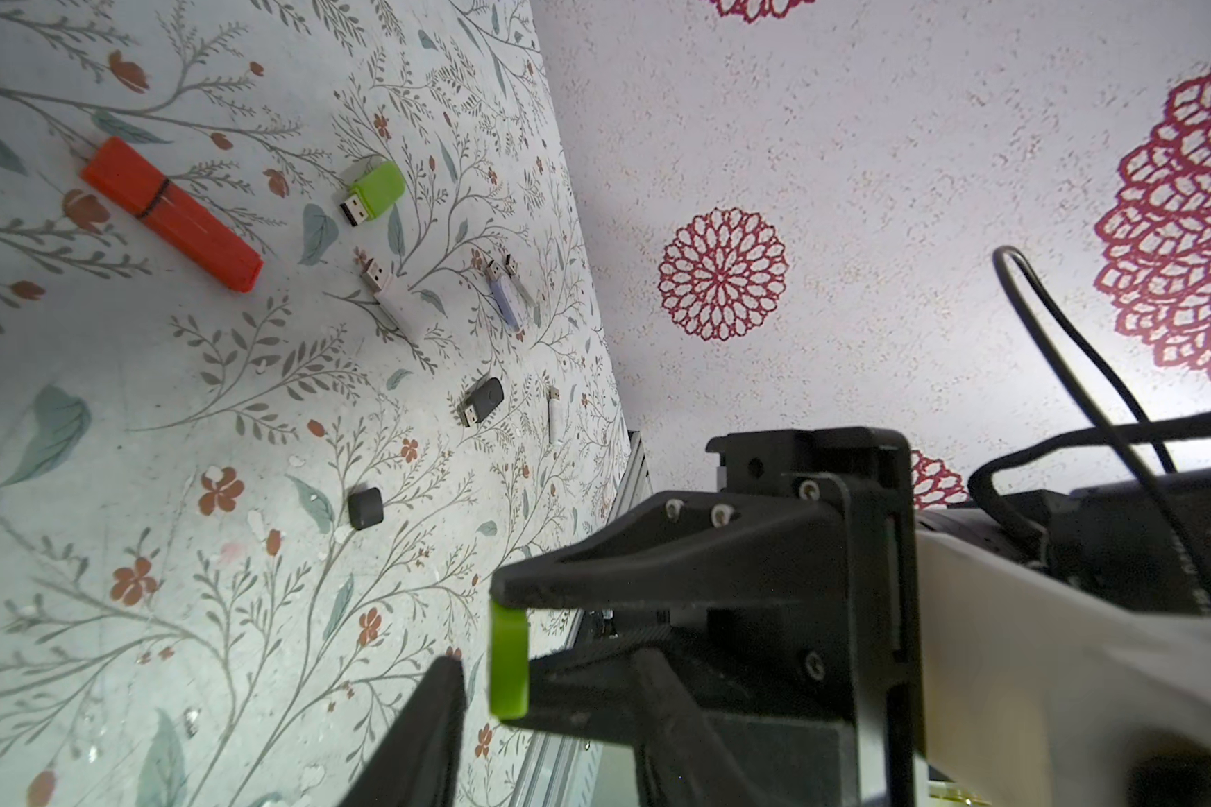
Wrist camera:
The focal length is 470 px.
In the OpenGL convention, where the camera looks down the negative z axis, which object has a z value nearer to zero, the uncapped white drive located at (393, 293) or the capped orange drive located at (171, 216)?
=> The capped orange drive.
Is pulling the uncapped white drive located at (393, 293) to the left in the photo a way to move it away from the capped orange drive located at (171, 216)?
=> No.
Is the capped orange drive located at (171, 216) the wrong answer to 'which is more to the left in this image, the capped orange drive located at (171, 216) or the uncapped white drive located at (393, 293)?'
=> No.
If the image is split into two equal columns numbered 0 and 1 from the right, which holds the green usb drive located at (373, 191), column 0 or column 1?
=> Column 1.
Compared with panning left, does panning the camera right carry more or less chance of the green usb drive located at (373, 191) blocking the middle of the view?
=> Less.
